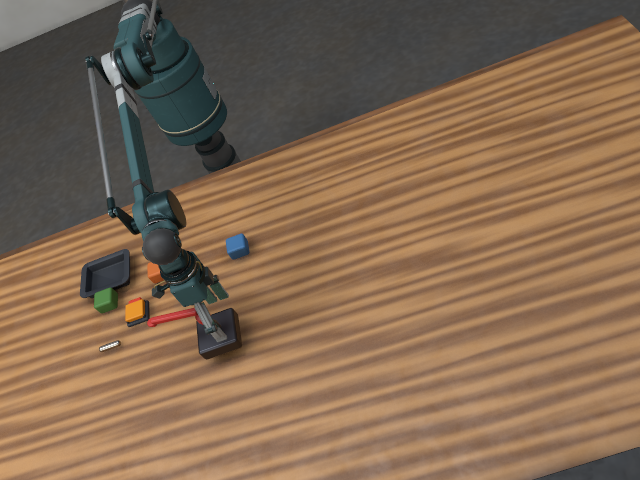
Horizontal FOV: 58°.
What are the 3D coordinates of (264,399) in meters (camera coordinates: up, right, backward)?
(-0.398, -0.138, -1.454)

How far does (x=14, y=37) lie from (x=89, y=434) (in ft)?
14.90

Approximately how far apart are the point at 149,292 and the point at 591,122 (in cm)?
138.9

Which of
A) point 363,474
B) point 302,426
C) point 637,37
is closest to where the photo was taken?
point 363,474

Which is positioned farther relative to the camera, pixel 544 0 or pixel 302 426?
pixel 544 0

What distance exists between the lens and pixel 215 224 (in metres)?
1.87

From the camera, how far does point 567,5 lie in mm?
3194

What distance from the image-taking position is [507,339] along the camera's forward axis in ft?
4.46

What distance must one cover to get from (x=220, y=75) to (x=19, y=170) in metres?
1.48

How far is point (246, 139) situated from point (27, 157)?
1651 millimetres

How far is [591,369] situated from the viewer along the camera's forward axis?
126.3 centimetres

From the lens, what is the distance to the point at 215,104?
2.42 meters

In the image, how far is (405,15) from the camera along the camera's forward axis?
3586 mm

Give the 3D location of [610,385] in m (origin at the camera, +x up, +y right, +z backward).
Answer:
(-0.308, 0.614, -1.233)

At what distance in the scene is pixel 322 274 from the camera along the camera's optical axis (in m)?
1.62

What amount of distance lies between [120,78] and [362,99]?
1.85 m

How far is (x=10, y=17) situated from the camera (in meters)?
4.83

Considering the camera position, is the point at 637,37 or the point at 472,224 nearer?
the point at 472,224

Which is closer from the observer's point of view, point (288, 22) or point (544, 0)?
point (544, 0)

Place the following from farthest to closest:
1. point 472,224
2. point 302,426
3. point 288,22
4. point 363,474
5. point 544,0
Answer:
point 288,22
point 544,0
point 472,224
point 302,426
point 363,474

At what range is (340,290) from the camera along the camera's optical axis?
1.58m

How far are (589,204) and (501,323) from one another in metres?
0.41

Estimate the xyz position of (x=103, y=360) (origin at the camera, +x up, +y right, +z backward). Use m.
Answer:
(-0.347, -0.624, -1.679)
